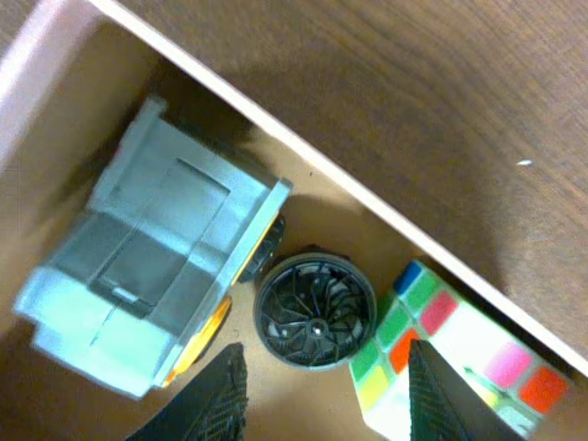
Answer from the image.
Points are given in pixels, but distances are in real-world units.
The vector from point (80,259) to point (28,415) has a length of fourteen centimetres.
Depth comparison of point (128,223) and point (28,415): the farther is point (28,415).
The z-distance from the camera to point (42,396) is nineteen centimetres.
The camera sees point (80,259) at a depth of eleven centimetres.
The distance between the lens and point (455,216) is nineteen centimetres.
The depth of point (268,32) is seventeen centimetres.
